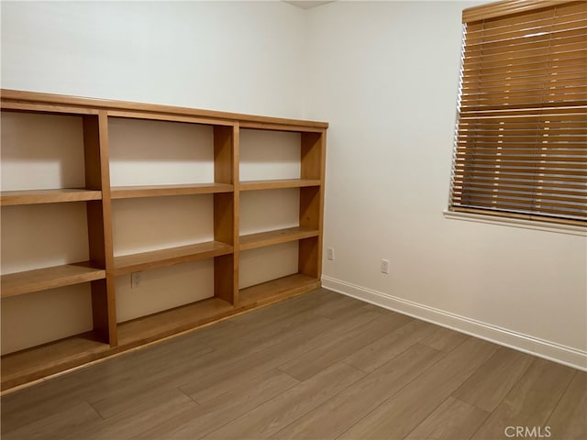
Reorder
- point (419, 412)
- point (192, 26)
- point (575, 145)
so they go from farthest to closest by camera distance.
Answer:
point (192, 26) → point (575, 145) → point (419, 412)

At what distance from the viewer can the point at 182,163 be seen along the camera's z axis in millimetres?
2979

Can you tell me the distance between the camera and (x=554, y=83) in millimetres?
2447

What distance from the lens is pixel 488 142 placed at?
9.02 feet

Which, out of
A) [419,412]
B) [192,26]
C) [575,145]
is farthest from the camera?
[192,26]

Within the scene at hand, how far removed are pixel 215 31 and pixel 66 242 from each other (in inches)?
71.4

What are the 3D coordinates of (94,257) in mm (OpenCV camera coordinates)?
(-1207, 226, 2523)

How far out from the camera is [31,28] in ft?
7.26

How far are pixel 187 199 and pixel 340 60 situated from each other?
1743 mm

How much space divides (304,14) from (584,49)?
224 centimetres

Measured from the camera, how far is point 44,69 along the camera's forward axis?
229 cm

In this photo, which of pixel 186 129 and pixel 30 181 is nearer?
pixel 30 181

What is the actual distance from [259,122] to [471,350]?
213 centimetres

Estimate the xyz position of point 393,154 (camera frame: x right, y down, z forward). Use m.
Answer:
(0.78, -0.51, 3.24)

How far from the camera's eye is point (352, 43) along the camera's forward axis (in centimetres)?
341

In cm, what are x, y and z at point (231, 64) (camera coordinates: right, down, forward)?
(-48, -120, 321)

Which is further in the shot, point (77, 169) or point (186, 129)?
point (186, 129)

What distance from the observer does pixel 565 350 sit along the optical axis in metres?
2.53

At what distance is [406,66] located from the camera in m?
3.10

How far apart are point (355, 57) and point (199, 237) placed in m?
1.93

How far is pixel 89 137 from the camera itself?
2.38m

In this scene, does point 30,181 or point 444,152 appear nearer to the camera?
point 30,181

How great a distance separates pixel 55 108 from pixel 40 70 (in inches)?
16.3
